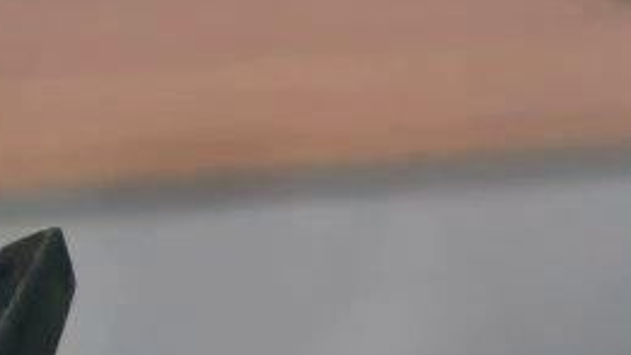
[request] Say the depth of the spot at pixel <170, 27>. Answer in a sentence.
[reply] The spot at pixel <170, 27> has a depth from the camera of 43.2 centimetres.
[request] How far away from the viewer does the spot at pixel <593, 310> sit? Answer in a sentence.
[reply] The spot at pixel <593, 310> sits 39.5 centimetres from the camera.
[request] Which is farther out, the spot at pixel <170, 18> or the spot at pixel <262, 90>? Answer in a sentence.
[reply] Of the pair the spot at pixel <170, 18> and the spot at pixel <262, 90>, the one farther out is the spot at pixel <170, 18>.
